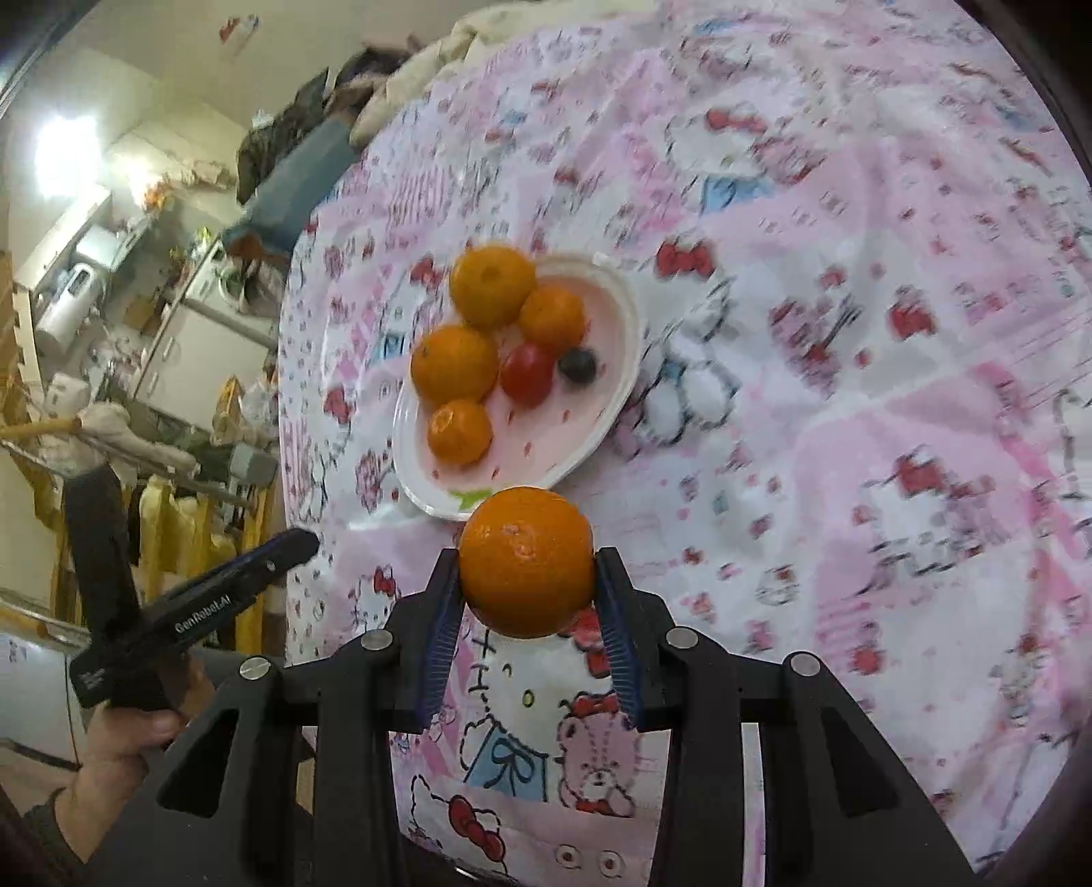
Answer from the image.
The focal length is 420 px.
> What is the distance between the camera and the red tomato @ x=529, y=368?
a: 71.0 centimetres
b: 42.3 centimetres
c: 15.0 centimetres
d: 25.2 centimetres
d
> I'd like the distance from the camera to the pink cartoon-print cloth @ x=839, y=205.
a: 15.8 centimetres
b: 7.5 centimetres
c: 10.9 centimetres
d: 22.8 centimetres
a
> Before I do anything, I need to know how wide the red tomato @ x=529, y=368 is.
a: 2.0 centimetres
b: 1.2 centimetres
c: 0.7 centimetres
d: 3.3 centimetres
d
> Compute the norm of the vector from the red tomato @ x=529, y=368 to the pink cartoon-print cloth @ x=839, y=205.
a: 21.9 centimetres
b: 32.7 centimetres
a
